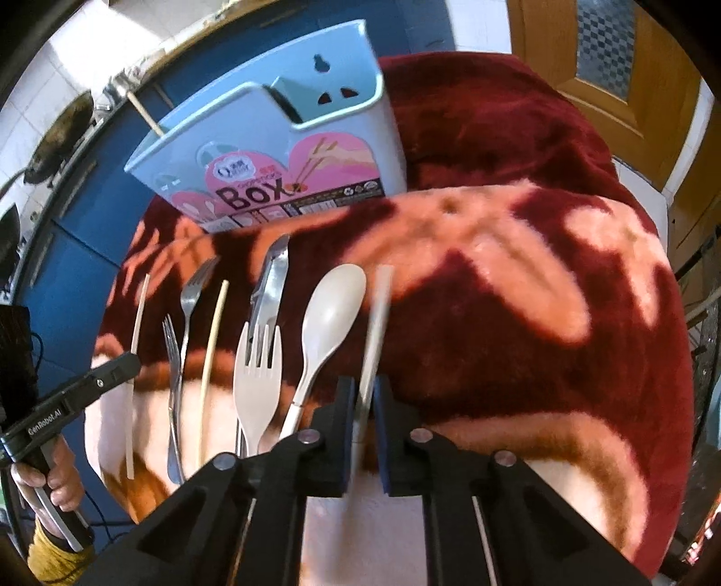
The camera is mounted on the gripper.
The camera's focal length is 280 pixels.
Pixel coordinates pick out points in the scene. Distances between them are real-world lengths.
The vector from the spot at (339,322) to the spot at (381,167) has a length of 9.5 cm.
In this image, the spot at (393,103) is behind the spot at (339,322) by roughly 7.8 cm.
How much farther the spot at (277,320) is than the spot at (417,309) from the camera: 2.2 cm.
The spot at (342,281) lies at roughly 14.3 cm from the camera.
The distance separating the spot at (505,187) and the spot at (417,309) is roughly 9.3 cm.
